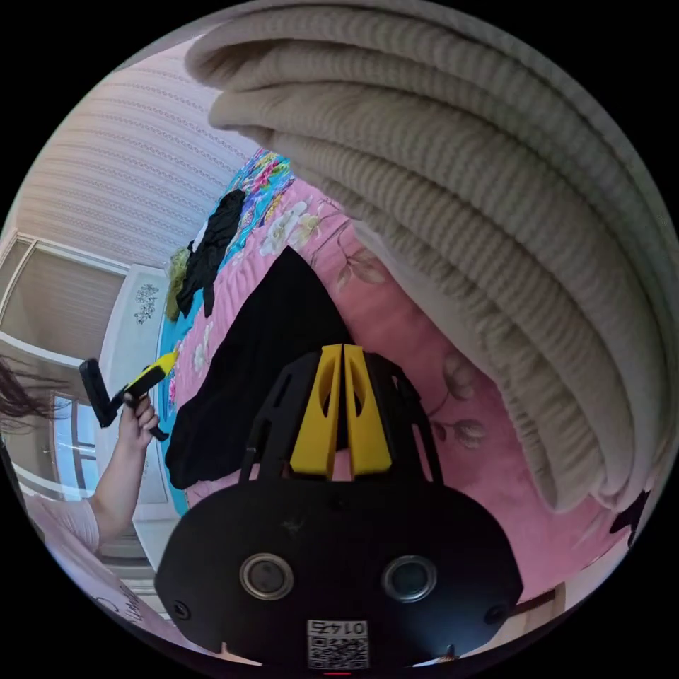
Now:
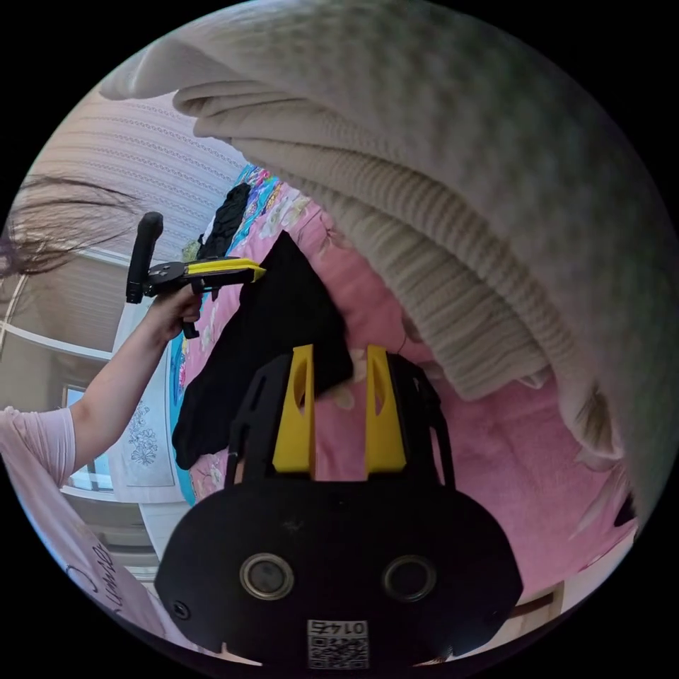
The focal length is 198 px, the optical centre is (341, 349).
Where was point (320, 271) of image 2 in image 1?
[340, 304]
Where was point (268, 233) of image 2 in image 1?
[270, 250]
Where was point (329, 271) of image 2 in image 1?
[352, 307]
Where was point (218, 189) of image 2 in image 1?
[209, 194]
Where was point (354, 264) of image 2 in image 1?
[384, 303]
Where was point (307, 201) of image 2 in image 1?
[318, 219]
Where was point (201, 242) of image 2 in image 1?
[191, 249]
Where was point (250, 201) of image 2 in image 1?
[246, 209]
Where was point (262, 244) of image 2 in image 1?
[263, 262]
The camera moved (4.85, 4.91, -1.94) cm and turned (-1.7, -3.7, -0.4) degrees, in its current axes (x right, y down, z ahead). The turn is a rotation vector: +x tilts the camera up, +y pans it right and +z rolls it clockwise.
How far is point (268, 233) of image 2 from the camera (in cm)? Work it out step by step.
In image 1: (270, 250)
Lens distortion: too large to triangulate
Estimated depth ~ 41.9 cm
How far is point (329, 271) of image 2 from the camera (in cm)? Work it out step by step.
In image 1: (352, 307)
Lens distortion: small
Corrected for the turn = (352, 307) rotated by (1.7, 3.7, 0.4) degrees = (365, 301)
Parallax in x = 365 - 329 = 36 px
Pixels from centre = 365 - 341 = 24 px
Depth = (focal length * move right - pixels from centre * move ahead) / parallax = (198 * 4.85 - 24 * (-1.94)) / 36 = (960.3 - (-46.56)) / 36 = 1006.86 / 36 = 28.0 cm
